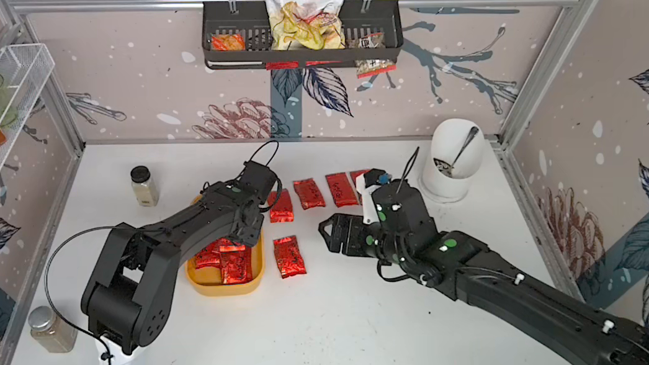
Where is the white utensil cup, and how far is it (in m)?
(455, 151), 1.042 m
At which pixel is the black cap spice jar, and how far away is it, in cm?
(143, 183), 103.3 cm
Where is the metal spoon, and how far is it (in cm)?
(447, 169), 110.2 cm
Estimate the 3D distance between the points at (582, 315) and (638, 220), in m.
0.506
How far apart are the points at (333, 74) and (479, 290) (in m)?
0.730
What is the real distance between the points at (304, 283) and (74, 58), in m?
0.759
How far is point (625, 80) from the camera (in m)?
0.854
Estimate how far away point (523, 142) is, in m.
1.229
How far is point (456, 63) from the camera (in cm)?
112.5
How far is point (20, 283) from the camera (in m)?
1.012
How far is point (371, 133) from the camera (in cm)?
126.5
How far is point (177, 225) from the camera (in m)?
0.601
